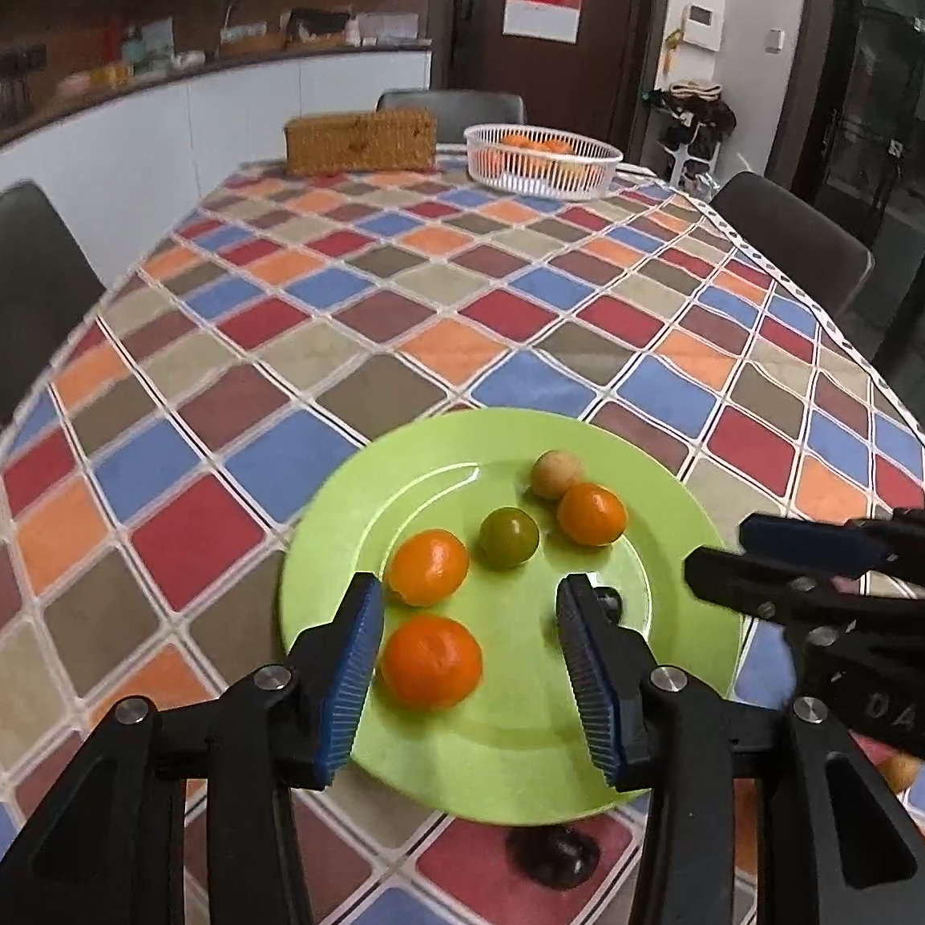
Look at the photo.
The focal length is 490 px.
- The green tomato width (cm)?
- 2.9 cm
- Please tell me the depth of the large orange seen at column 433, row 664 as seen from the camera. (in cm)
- 17.3 cm
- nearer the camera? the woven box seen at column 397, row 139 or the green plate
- the green plate
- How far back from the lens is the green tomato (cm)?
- 22.8 cm
